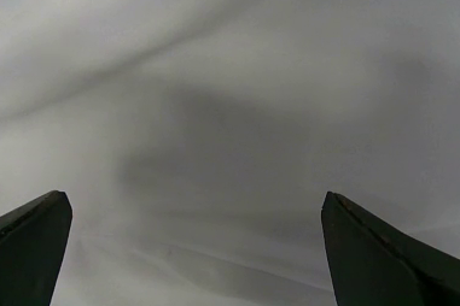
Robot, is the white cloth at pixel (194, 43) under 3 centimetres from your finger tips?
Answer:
No
